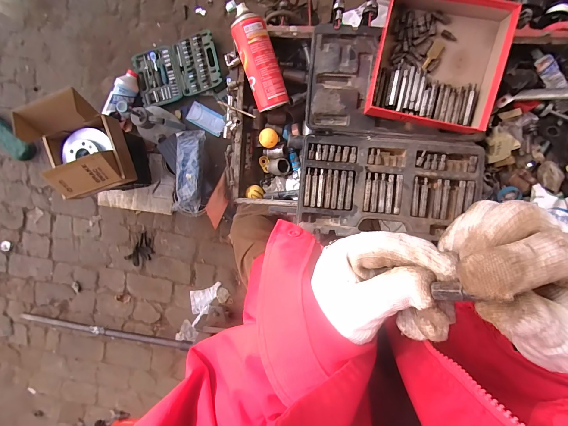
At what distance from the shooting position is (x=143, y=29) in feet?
4.290

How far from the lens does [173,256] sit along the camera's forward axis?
136.3cm

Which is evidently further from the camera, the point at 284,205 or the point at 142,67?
the point at 142,67

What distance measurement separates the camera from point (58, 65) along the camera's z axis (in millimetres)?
1373

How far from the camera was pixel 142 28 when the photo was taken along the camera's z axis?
130.5cm

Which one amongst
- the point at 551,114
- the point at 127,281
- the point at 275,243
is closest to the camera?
the point at 275,243

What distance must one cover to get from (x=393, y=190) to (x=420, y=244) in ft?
1.280

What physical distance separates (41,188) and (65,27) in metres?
0.768

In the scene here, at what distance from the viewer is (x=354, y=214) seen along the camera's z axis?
0.553 meters

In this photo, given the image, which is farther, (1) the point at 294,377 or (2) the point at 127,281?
(2) the point at 127,281

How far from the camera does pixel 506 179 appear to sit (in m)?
0.588

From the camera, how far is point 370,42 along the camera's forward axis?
1.761 feet

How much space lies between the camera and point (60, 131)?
1.152 m

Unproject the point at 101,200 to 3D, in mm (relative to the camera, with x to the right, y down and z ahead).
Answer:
(-869, -58, 1377)

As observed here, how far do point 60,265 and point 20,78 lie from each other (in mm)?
929

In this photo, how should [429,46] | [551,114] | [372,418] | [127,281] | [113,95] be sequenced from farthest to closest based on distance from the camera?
1. [127,281]
2. [113,95]
3. [551,114]
4. [429,46]
5. [372,418]

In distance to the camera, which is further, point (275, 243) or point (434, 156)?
point (434, 156)

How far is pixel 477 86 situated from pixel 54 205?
5.706ft

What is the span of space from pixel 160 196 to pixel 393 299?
1.356 metres

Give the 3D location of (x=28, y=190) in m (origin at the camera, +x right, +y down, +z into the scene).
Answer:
(-1.253, -0.109, 1.422)

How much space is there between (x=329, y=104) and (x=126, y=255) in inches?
48.51

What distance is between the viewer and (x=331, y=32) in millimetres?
537

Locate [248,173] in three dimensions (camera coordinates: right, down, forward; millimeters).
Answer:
(-80, -88, 651)
